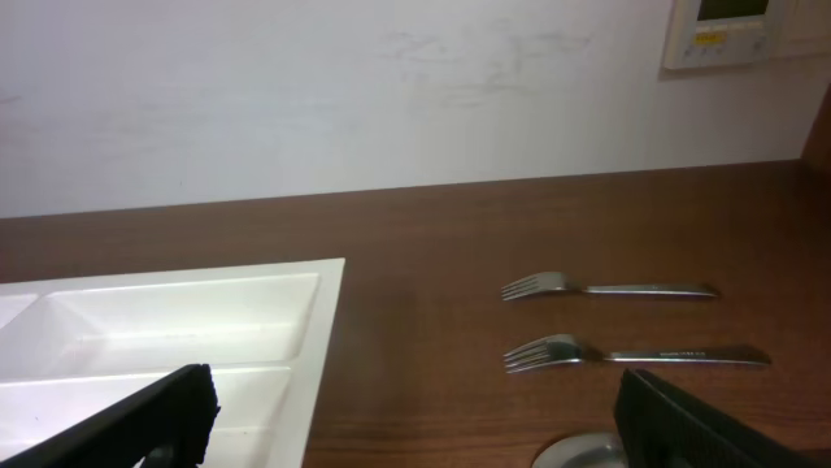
Seen from the wrist camera, should the robot steer its gripper right or left to approach the thin metal utensil at (549,281)? Right
If the camera pans steadily, which direction, right or left, keeps the utensil handle at (653,290) in view the longest? Right
